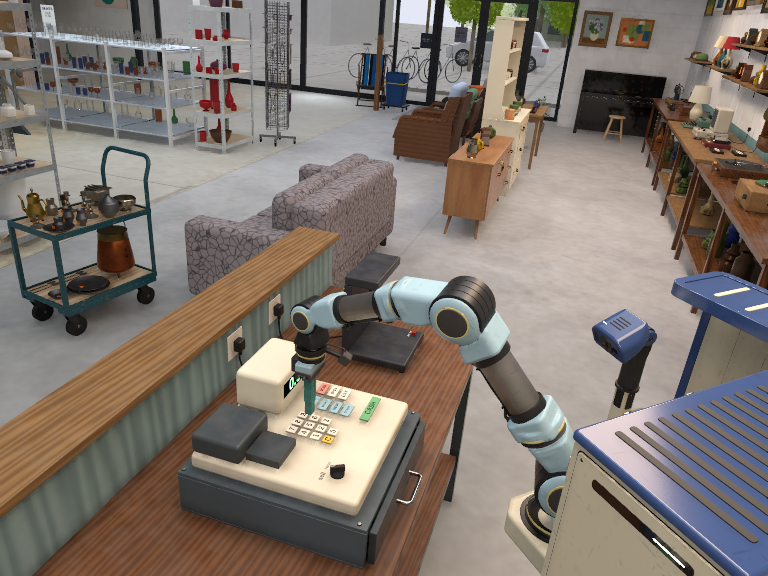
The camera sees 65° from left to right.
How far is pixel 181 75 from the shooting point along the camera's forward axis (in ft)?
28.05

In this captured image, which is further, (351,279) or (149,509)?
(351,279)

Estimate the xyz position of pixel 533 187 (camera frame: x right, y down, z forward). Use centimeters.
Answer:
(191.2, -128.5, 773.1)

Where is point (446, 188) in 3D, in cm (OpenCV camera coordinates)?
(58.6, -93.3, 567.0)

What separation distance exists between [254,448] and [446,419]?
2.048 ft

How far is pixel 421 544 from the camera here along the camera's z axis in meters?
2.12

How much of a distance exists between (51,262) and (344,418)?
13.274 feet

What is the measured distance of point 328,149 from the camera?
887.6cm

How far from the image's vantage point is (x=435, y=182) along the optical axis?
7.61 meters

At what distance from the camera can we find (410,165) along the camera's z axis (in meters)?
8.34

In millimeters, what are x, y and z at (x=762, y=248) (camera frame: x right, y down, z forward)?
(2087, -218, 3334)

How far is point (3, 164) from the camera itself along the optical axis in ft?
15.84

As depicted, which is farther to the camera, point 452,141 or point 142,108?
point 142,108

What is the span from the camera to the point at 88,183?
653.3cm

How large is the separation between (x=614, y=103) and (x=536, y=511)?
11481 mm

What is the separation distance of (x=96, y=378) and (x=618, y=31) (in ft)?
39.96

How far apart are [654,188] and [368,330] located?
279.58 inches

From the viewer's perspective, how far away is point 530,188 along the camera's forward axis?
7675 mm

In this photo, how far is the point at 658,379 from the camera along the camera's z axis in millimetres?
3726

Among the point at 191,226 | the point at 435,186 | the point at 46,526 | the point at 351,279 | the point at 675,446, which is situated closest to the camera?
the point at 675,446

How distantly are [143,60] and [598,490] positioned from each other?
15272mm

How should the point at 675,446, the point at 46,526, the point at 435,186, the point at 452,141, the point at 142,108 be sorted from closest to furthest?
the point at 675,446, the point at 46,526, the point at 435,186, the point at 452,141, the point at 142,108
